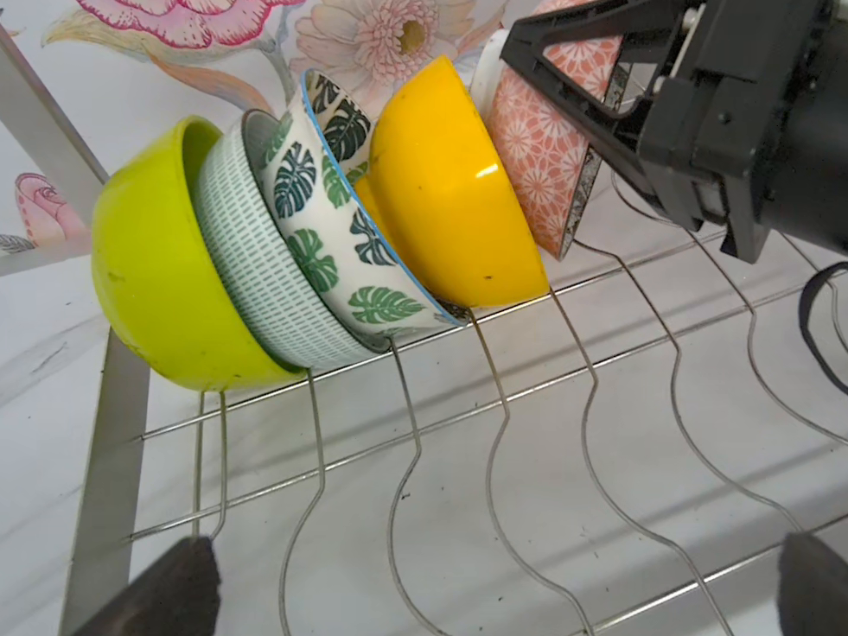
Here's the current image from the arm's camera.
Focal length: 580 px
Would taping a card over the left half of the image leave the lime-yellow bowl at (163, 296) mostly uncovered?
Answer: No
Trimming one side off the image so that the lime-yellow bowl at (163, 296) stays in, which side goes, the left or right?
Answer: Right
